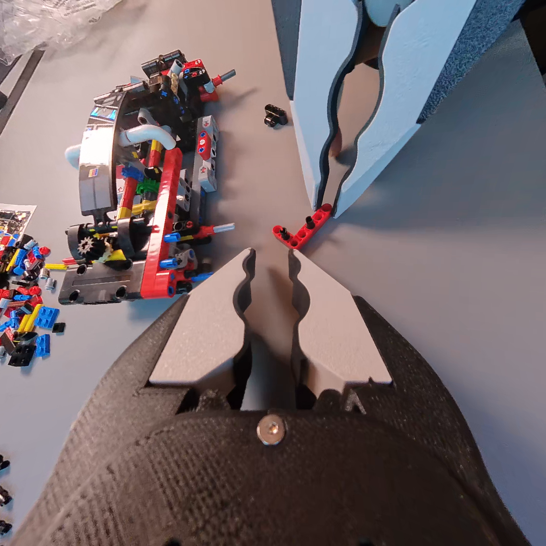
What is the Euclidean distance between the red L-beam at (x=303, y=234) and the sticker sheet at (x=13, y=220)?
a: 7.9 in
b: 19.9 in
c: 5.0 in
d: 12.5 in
d
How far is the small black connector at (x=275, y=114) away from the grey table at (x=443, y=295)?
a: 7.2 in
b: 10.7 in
a
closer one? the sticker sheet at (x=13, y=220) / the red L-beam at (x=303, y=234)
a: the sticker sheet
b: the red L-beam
b
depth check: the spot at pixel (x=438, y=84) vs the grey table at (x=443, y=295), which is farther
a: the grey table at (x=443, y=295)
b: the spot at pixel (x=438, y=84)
a
